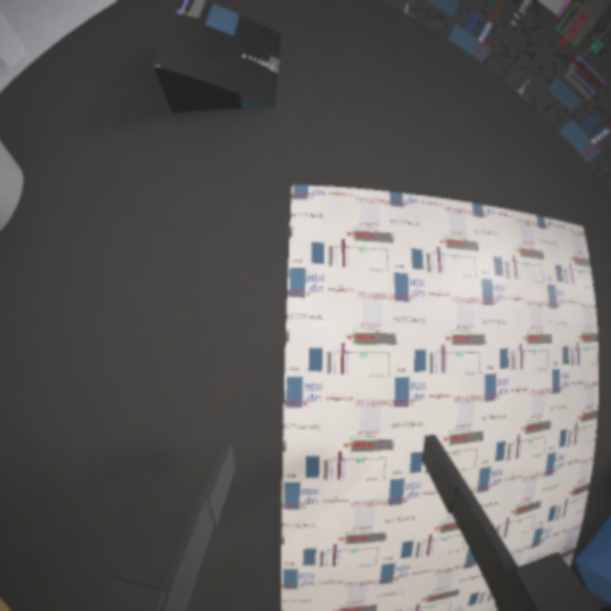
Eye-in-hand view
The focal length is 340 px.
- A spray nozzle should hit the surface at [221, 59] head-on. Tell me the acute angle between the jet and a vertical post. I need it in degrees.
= 33
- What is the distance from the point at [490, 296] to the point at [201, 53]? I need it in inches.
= 8.7
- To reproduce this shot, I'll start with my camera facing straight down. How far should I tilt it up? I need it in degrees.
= 10
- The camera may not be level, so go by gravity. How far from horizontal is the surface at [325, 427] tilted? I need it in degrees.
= 0
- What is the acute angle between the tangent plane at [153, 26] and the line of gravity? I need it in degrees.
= 90
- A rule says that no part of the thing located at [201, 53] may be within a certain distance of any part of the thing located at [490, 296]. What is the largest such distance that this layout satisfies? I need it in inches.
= 2.3
